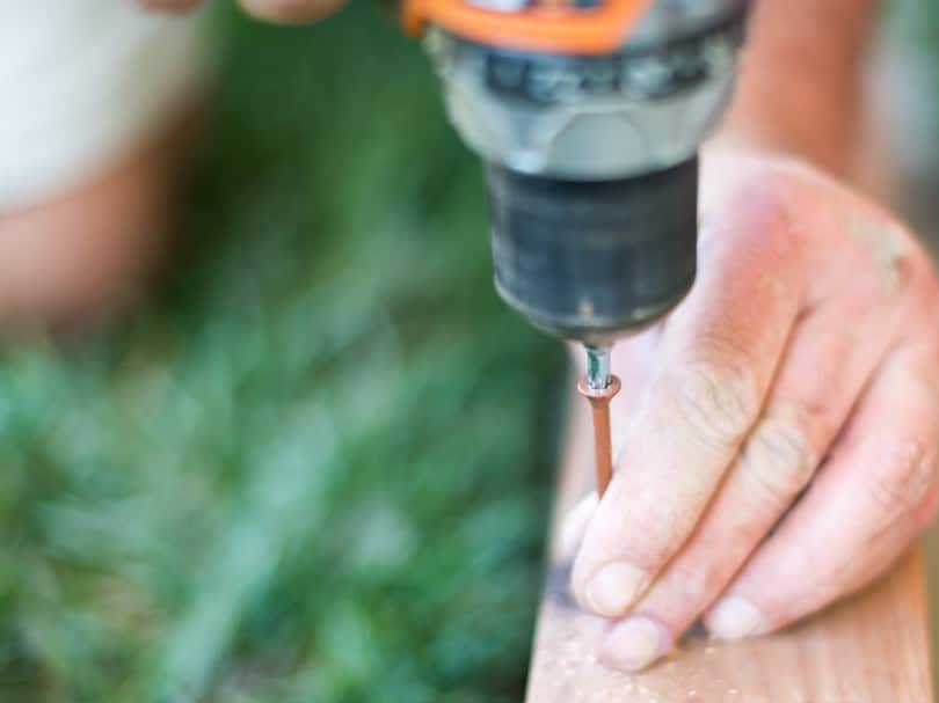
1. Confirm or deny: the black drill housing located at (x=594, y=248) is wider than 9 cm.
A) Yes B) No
B
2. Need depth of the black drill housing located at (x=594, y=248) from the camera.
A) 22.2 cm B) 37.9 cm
B
